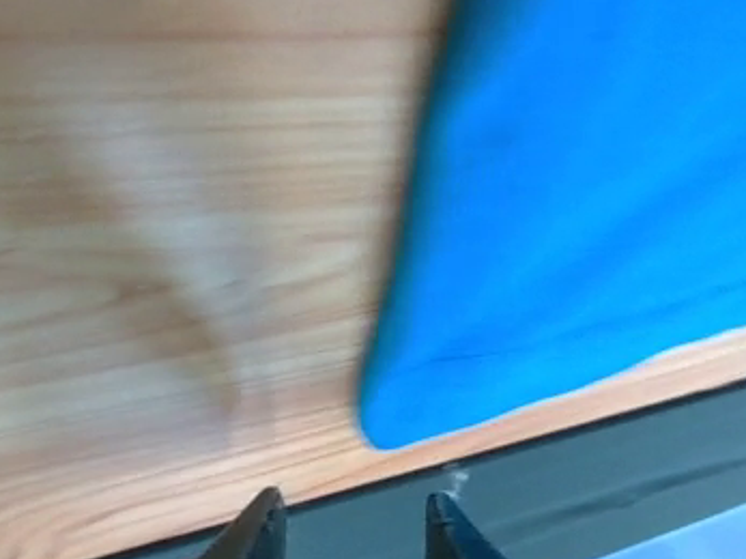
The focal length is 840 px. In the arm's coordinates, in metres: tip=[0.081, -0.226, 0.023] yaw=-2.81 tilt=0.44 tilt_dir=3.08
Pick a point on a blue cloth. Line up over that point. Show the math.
Blue cloth: at (727, 99)
Spot straight below the gripper: (309, 417)
Gap right in the image: about 0.069 m
Gap up in the image: about 0.055 m
Image right, in the arm's axes = (cos(yaw), sin(yaw)) = (cos(-2.81), sin(-2.81)) = (-0.946, -0.326)
Image up, in the arm's axes = (-sin(yaw), cos(yaw)) = (0.326, -0.946)
Move = gap right * image right + gap up * image up = 0.069 * (-0.946, -0.326) + 0.055 * (0.326, -0.946) = (-0.047, -0.075) m
Target = tip + move = (0.081, -0.226) + (-0.047, -0.075) = (0.034, -0.301) m
Length of the move = sqrt((-0.047)^2 + (-0.075)^2) = 0.089 m
Already lined up (within 0.02 m)? 0.089 >= 0.02, so no
